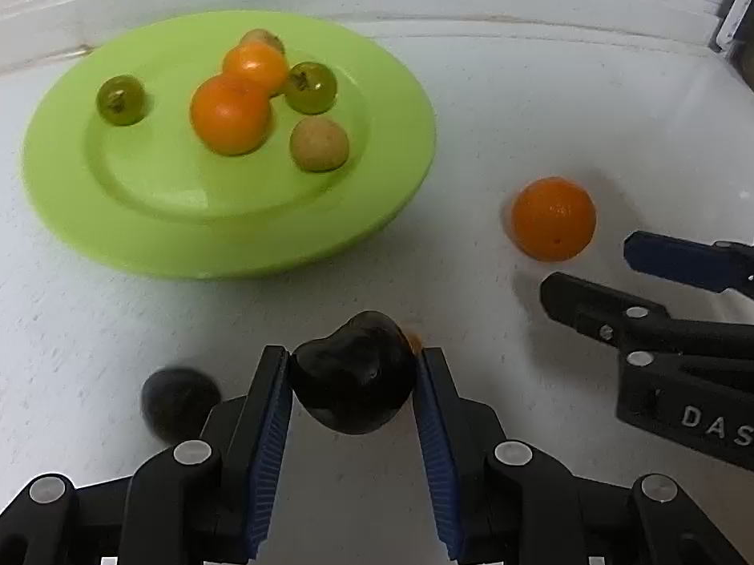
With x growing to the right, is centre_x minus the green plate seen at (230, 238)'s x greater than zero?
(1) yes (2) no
(1) yes
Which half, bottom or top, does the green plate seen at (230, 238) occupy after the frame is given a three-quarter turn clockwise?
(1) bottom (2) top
(1) bottom
